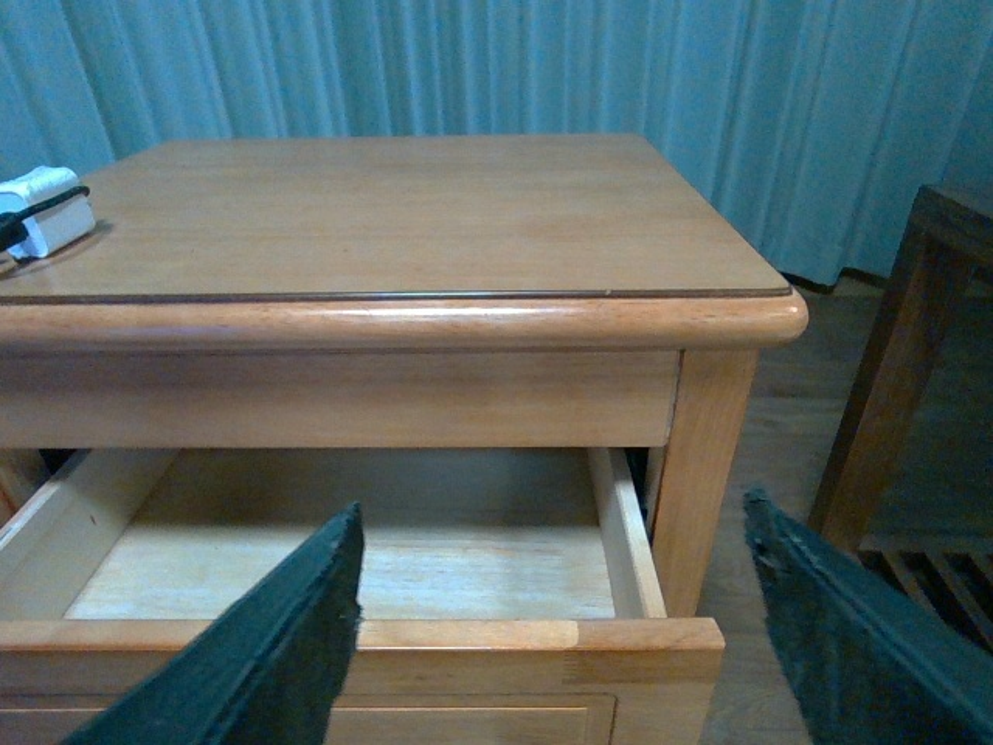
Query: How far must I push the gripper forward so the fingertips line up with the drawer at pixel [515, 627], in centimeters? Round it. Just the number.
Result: 8
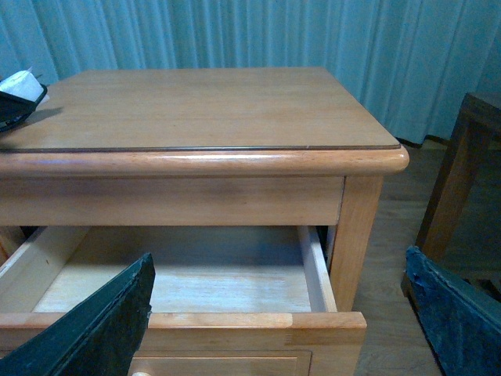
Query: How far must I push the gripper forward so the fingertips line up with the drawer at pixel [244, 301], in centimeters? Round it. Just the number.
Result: 18
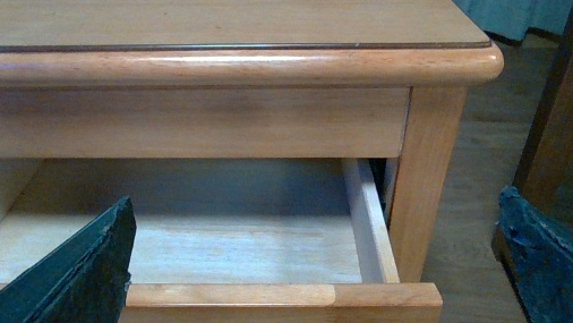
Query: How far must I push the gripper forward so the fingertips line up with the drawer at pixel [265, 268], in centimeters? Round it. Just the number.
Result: 18
